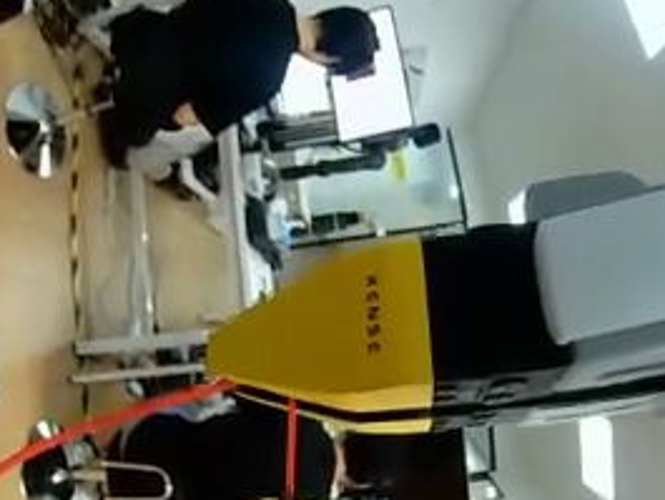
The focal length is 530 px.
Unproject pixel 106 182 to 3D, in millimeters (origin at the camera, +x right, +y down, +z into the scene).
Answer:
(-1074, -334, 2360)

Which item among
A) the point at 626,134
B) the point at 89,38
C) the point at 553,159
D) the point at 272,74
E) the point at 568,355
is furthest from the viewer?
the point at 553,159

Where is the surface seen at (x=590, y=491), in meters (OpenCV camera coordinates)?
(1.938, 1.727, 3.269)

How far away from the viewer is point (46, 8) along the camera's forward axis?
1.84m

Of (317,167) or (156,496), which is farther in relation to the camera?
(317,167)

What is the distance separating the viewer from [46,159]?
1.84m

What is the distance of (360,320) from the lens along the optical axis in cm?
9.0

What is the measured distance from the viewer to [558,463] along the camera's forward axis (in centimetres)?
398.5

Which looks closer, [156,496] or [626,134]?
[156,496]

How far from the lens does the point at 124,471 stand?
1.35 metres

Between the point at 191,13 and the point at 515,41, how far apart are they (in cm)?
332.3

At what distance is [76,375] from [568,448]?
367.0 centimetres

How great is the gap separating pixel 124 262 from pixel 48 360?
82.8 centimetres

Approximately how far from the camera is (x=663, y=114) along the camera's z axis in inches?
80.96

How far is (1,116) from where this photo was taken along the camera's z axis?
156.6cm

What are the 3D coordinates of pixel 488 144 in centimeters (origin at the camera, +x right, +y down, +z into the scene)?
(165.8, -112.1, 538.7)

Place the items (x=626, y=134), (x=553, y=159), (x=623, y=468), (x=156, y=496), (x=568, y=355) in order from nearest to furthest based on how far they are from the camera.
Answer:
(x=568, y=355) → (x=156, y=496) → (x=626, y=134) → (x=623, y=468) → (x=553, y=159)

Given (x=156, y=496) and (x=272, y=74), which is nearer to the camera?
(x=156, y=496)

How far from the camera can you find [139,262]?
7.987 feet

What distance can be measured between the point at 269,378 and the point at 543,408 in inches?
2.41

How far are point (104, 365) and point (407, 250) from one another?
2254 millimetres

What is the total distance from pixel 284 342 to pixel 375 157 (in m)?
3.31

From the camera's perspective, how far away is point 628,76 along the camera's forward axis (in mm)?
2313
